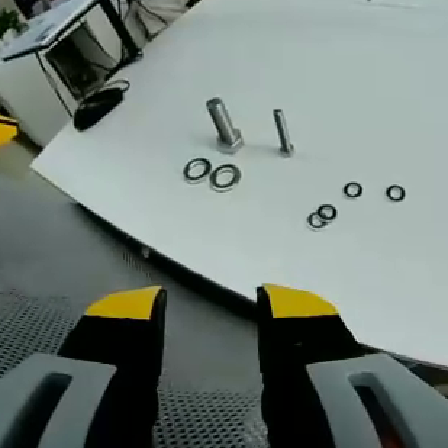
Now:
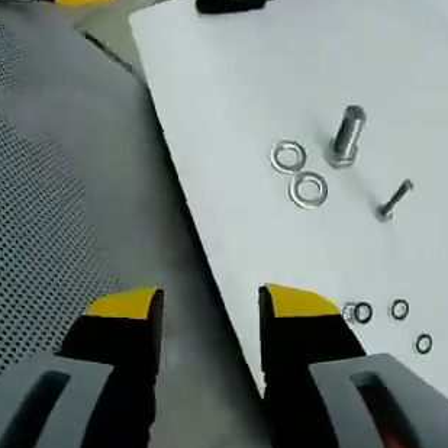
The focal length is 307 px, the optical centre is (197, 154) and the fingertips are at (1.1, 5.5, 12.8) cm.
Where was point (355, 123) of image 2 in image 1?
[219, 109]
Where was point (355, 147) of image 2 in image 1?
[236, 129]
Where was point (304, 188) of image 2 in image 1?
[220, 179]
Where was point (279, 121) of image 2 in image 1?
[174, 154]
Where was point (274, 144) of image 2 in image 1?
[182, 169]
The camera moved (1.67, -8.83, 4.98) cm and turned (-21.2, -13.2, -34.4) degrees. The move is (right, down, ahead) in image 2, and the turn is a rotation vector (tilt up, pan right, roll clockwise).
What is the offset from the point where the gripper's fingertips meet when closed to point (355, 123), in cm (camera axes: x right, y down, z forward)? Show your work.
Same point in image 1: (219, 109)
Lens distortion: noticeable, but triangulation still works here
Without the rotation = (219, 109) rotated by (21.2, 13.2, 34.4) degrees = (360, 30)
Parallax in y = 30 − 123 = -93 px
Pixels from centre = 30 − 154 = -124 px
Depth = (focal length × move down − pixels from centre × move ahead) ÷ parallax = (307 × (-8.83) − (-124) × 4.98) ÷ (-93) = (-2710.81 − (-617.52)) ÷ (-93) = -2093.29 ÷ (-93) = 22.5 cm
Right of the camera ≈ 12.9 cm
Down from the camera ≈ -2.5 cm
Offset = (right, down, depth) − fingertips = (12.9, -2.5, 22.5) − (1.1, 5.5, 12.8) = (11.8, -8.0, 9.7) cm
Between the fingers? no
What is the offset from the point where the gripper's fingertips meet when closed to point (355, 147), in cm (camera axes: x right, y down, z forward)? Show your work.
Same point in image 1: (236, 129)
Lens distortion: noticeable, but triangulation still works here
Without the rotation = (236, 129) rotated by (21.2, 13.2, 34.4) degrees = (360, 62)
Parallax in y = 62 − 147 = -85 px
Pixels from centre = 62 − 154 = -92 px
Depth = (focal length × move down − pixels from centre × move ahead) ÷ parallax = (307 × (-8.83) − (-92) × 4.98) ÷ (-85) = (-2710.81 − (-458.16)) ÷ (-85) = -2252.65 ÷ (-85) = 26.5 cm
Right of the camera ≈ 15.1 cm
Down from the camera ≈ -0.7 cm
Offset = (right, down, depth) − fingertips = (15.1, -0.7, 26.5) − (1.1, 5.5, 12.8) = (14.0, -6.2, 13.7) cm
Between the fingers? no
